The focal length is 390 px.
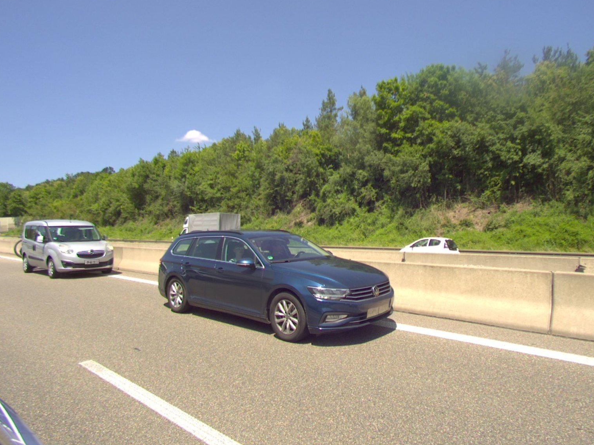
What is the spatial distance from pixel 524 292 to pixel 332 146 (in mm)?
41254

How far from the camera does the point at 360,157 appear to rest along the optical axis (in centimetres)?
4150

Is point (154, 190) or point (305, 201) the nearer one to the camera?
point (305, 201)

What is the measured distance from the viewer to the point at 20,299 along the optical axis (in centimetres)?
888

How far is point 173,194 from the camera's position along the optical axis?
67.7 metres

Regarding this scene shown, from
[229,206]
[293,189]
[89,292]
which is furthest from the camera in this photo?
[229,206]

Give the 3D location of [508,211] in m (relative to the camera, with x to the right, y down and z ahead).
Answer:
(17.84, -0.92, 32.09)

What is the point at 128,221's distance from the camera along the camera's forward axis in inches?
3219

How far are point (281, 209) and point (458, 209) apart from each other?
78.7ft

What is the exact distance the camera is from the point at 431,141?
38.1 metres

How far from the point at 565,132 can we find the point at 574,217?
296 inches

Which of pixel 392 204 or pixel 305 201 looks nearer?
pixel 392 204

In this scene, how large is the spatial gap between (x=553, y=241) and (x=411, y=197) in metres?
13.8

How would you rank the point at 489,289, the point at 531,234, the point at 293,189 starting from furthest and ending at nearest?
1. the point at 293,189
2. the point at 531,234
3. the point at 489,289

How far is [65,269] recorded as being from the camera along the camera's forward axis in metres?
12.3

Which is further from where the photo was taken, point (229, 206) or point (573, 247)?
point (229, 206)

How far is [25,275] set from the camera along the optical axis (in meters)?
13.9

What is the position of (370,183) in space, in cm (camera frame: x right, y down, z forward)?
(769, -396, 4066)

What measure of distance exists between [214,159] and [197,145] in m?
6.54

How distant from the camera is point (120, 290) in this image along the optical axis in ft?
32.5

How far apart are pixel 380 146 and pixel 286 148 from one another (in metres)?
14.5

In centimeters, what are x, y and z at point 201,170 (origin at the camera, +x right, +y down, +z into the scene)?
(-1642, -885, 6896)

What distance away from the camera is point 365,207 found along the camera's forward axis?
42.2 m
